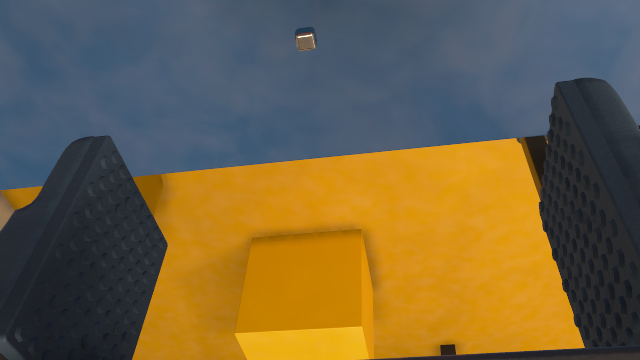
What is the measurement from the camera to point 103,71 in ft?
1.193

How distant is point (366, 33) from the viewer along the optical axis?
336mm

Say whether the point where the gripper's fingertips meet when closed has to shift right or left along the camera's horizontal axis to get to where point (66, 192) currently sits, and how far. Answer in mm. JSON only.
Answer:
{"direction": "left", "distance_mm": 54}

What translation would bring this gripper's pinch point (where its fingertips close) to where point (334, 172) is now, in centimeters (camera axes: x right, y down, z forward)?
(3.4, -1.8, 132.2)

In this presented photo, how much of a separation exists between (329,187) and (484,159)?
0.399 meters

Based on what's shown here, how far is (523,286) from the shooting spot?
1727mm

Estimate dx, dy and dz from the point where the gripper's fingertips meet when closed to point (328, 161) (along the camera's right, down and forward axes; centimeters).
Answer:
(1.8, -4.6, 129.8)

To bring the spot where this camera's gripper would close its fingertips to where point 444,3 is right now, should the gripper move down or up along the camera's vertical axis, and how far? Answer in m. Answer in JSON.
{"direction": "up", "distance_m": 0.099}

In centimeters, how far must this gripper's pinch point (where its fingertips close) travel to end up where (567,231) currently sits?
5.1

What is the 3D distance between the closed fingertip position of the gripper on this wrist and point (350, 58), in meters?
0.230

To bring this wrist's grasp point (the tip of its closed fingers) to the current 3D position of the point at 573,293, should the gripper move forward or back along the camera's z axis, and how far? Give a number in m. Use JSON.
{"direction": "back", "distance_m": 0.019}

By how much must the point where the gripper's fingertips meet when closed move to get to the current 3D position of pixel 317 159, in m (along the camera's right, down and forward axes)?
(-0.009, -0.050, 1.295)

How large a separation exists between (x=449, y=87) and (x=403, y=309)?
1567 millimetres

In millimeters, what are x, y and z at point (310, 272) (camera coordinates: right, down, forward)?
(-25, 247, 1505)

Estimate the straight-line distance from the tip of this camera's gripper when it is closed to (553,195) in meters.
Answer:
0.048

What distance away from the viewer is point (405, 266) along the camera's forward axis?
1.692 meters

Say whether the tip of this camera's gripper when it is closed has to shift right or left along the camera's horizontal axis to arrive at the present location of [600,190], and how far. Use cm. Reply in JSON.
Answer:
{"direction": "right", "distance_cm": 4.3}

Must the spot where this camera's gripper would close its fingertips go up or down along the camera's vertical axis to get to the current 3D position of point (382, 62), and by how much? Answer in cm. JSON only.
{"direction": "up", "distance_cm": 7.1}

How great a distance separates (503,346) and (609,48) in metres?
1.807

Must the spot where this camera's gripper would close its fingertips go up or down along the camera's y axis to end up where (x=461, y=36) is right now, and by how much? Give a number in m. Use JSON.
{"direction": "up", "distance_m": 0.084}
